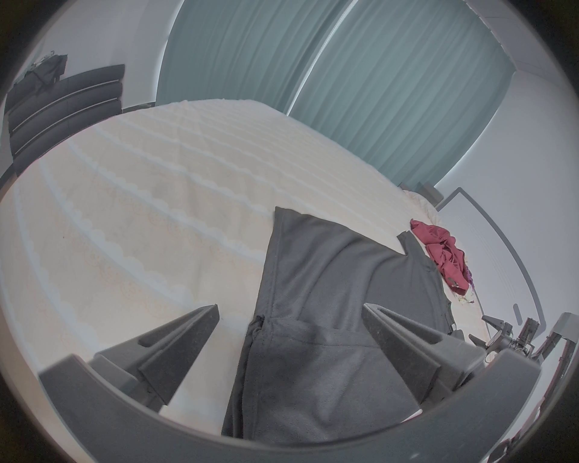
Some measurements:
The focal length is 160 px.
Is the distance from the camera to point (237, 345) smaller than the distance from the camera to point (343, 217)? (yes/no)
yes
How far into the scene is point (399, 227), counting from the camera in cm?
50.4 centimetres
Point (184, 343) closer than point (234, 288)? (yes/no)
yes
